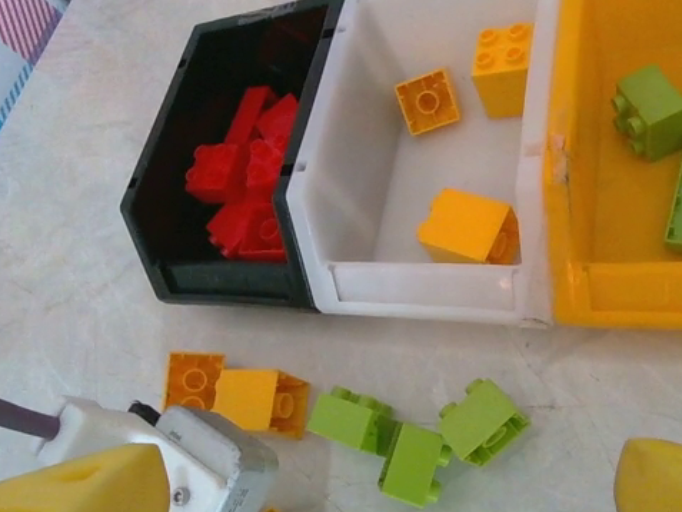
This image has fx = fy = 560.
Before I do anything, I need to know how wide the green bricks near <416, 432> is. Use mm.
The span of the green bricks near <416, 432> from edge to edge is 21 mm.
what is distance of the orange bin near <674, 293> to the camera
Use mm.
From the viewpoint of this photo, the orange bin near <674, 293> is 214 mm away.
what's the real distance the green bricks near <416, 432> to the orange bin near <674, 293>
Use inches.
distance from the green bricks near <416, 432> to the orange bin near <674, 293> is roughly 4.7 in
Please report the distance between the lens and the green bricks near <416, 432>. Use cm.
The camera sees the green bricks near <416, 432> at a depth of 24.6 cm.
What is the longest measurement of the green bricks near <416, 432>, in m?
The overall length of the green bricks near <416, 432> works out to 0.031 m.
